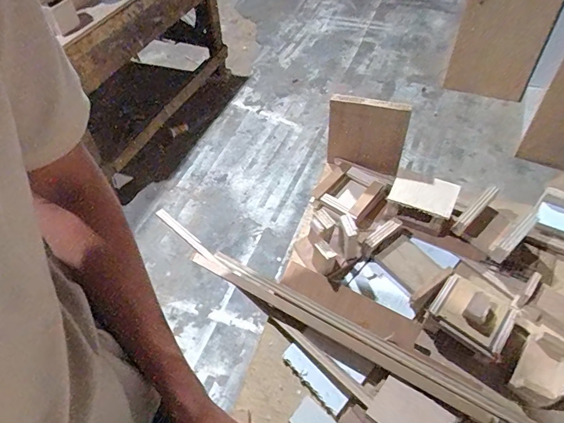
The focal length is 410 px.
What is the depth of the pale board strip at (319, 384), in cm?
53.2
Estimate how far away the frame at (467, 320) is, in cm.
54.6
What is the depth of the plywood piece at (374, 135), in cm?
68.8
